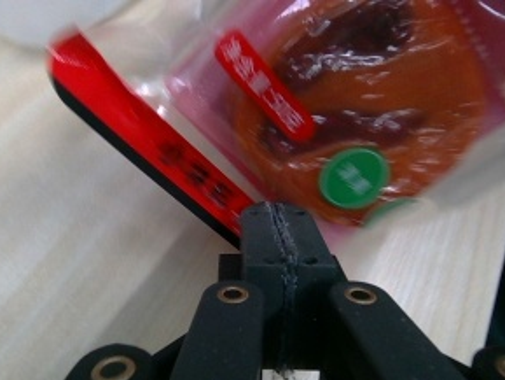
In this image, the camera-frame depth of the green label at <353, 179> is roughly 11.1 cm.
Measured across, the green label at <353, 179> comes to 1.7 cm.
